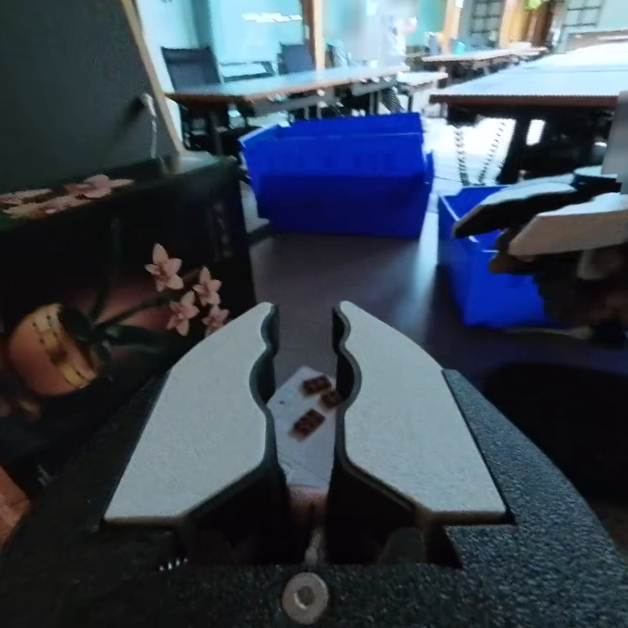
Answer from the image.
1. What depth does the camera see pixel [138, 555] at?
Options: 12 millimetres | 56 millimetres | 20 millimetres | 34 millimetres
56 millimetres
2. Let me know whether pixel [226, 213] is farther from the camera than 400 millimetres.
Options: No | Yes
No
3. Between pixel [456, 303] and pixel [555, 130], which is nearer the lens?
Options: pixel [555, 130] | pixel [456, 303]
pixel [456, 303]
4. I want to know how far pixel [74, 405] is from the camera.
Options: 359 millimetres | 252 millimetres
252 millimetres
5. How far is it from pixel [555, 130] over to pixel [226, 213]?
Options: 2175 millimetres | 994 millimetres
2175 millimetres
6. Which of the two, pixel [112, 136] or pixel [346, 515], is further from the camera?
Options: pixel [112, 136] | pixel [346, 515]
pixel [112, 136]
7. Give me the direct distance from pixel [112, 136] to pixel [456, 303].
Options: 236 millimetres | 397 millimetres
397 millimetres
